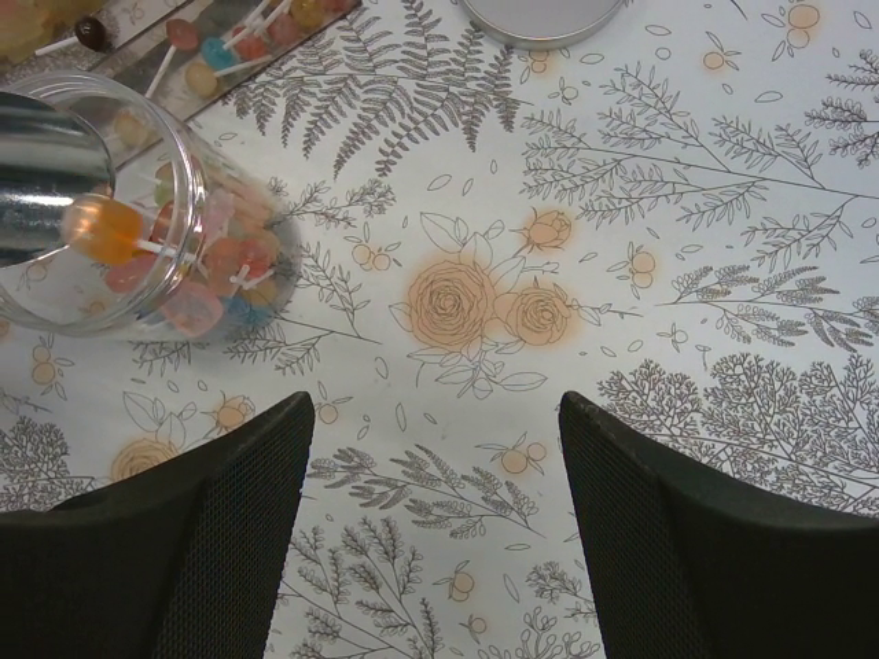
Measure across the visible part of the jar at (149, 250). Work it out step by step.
Real size: about 8.0 cm
Edges: (145, 340), (156, 105)
Size in the image = sqrt((156 - 145)^2 + (340 - 105)^2) = 235 px
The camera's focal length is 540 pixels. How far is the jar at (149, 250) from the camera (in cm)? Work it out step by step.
Distance from the camera = focal length * real size / size in the image = 540 * 8.0 / 235 = 18.4 cm
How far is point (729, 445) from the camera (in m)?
0.234
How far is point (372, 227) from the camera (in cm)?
25.6
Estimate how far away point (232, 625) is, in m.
0.094
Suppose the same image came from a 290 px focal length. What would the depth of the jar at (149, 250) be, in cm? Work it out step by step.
Distance from the camera = focal length * real size / size in the image = 290 * 8.0 / 235 = 9.9 cm
